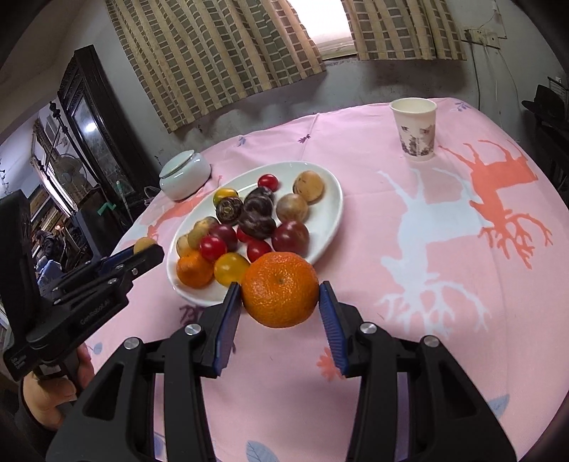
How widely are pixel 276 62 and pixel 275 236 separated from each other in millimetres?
851

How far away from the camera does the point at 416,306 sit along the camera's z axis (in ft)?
0.499

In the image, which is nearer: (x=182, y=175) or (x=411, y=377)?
(x=411, y=377)

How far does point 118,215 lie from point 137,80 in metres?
1.083

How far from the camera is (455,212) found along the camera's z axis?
0.187m

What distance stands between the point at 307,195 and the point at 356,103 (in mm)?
837

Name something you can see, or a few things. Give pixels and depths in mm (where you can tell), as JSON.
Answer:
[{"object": "big orange", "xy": [280, 290], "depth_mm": 111}, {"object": "small tan fruit", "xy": [144, 244]}, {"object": "white plate", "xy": [331, 199], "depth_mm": 264}, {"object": "pink tablecloth", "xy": [409, 270], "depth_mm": 177}]

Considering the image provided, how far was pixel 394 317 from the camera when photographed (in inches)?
6.15

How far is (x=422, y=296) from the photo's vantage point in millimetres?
155

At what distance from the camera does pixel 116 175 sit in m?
1.240

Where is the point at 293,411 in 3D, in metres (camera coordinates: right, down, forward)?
(0.009, 0.145, 0.132)

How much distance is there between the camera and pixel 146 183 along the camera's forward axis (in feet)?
4.306

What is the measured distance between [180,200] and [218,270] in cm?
36.6

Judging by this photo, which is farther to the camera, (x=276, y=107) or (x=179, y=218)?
(x=276, y=107)

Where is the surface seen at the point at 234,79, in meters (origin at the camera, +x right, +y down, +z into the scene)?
(-0.206, -0.662, 0.762)

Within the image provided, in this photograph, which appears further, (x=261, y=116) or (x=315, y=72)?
(x=261, y=116)

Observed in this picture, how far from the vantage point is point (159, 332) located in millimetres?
239

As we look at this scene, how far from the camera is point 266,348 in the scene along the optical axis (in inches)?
7.19
